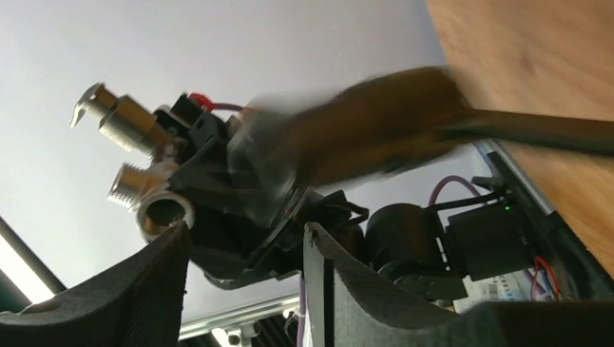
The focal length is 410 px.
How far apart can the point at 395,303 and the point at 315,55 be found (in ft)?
1.918

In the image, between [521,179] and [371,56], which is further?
[371,56]

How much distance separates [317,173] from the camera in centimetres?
12.6

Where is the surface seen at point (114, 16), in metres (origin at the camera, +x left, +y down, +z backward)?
(0.306, -0.249, -0.621)

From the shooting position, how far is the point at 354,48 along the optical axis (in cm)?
61.7

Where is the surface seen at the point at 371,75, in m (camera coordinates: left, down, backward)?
(-0.095, -0.148, -0.633)

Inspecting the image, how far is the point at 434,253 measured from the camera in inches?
14.41

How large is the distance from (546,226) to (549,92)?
0.465ft

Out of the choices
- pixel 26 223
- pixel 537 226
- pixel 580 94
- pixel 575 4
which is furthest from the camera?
pixel 26 223

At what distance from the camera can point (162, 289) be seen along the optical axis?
10.3cm

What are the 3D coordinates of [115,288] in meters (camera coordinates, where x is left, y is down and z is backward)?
(0.040, 0.024, -0.082)

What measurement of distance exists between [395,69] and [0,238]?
2.137m

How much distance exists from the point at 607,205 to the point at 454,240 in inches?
7.14

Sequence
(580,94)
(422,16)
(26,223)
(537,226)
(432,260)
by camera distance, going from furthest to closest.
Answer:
(26,223) → (422,16) → (432,260) → (537,226) → (580,94)

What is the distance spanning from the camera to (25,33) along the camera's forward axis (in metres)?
0.644

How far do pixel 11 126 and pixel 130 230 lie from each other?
0.991ft

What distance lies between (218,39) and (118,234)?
1.540 ft

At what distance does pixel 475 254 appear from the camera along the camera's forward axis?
0.363 metres

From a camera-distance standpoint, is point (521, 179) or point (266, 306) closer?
point (521, 179)

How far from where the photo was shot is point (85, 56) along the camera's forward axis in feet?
2.147

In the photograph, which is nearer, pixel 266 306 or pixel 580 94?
pixel 580 94

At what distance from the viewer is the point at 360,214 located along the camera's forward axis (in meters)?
0.400

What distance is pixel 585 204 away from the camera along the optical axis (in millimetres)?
228
